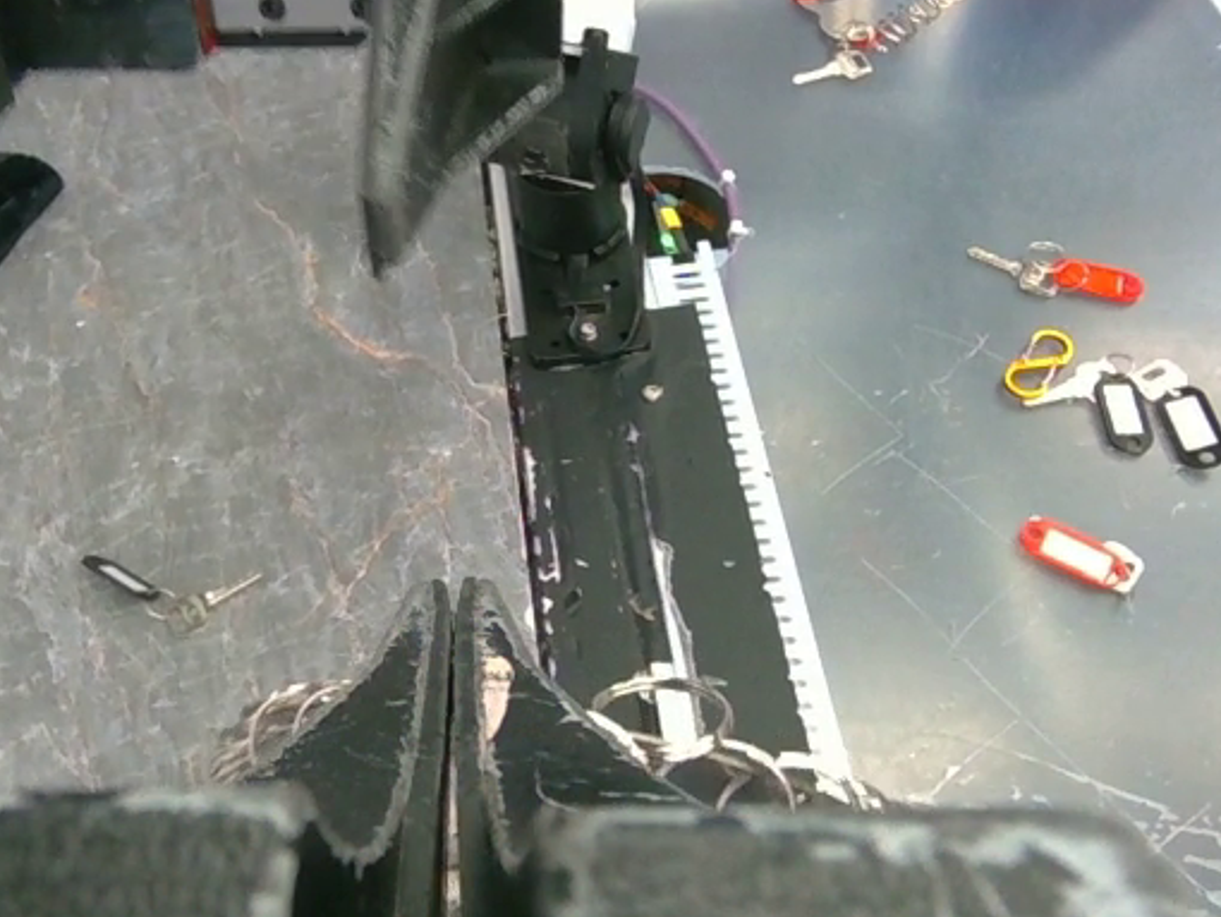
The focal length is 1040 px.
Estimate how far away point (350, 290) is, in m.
0.647
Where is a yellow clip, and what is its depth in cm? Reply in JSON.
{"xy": [1037, 360], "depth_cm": 56.2}
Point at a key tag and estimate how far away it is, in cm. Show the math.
Location: (1200, 446)
Edges: (1156, 363), (1213, 468)
Span in the image = √((1213 - 1156)² + (468 - 363)²) = 119 px
True span ≈ 6.5 cm
Distance from the camera = focal length · true span / span in the image = 1040 · 6.5 / 119 = 56.8 cm
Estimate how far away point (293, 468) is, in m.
0.582
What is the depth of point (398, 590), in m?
0.535
